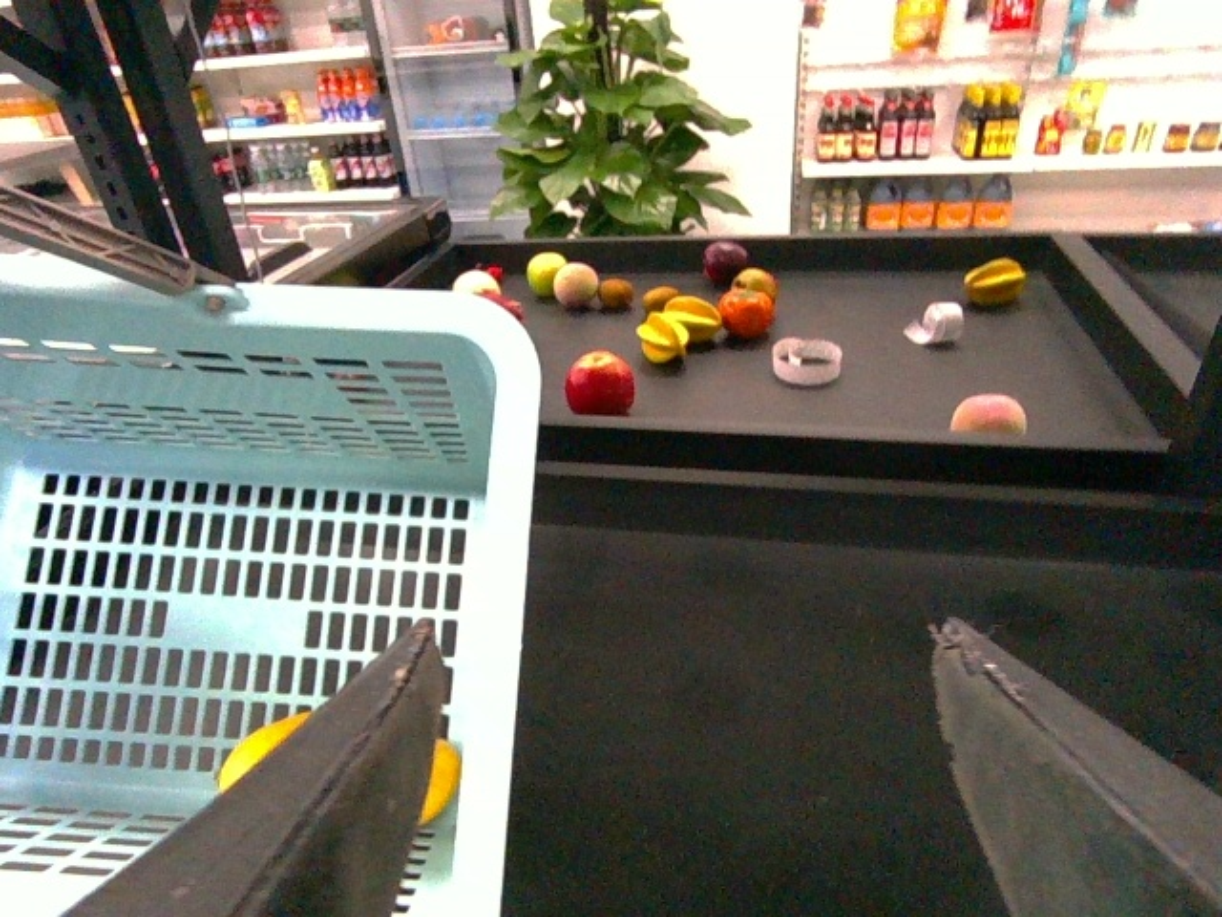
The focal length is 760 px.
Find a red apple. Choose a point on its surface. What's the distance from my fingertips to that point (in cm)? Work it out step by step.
Where the fingertips would meet: at (671, 638), depth: about 10.0 cm
Red apple: at (598, 383), depth: about 104.2 cm
Ahead = object depth - fingertip depth = 104.2 - 10.0 = 94.2 cm
Right of the fingertips: about -2.7 cm
Down from the fingertips: about -13.9 cm
Distance = sqrt(ahead^2 + right^2 + down^2) = sqrt(94.2^2 + (-2.7)^2 + (-13.9)^2) = 95.3 cm
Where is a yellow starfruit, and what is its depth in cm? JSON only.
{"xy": [995, 281], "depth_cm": 125.2}
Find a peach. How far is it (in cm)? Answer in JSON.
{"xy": [988, 413], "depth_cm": 89.2}
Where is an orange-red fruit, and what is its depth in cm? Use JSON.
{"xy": [747, 314], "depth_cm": 123.9}
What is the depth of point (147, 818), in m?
0.44
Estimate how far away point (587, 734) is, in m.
0.61
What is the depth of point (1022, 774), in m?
0.08
